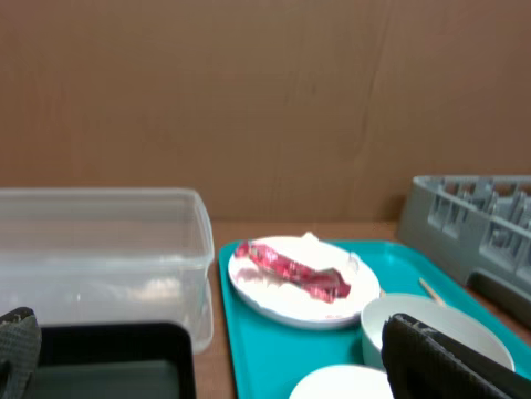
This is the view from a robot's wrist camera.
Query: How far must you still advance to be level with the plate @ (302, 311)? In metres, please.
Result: 0.237
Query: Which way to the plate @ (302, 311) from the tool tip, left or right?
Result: right
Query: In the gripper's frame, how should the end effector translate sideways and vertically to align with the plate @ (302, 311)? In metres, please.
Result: 0.100 right; 0.218 down
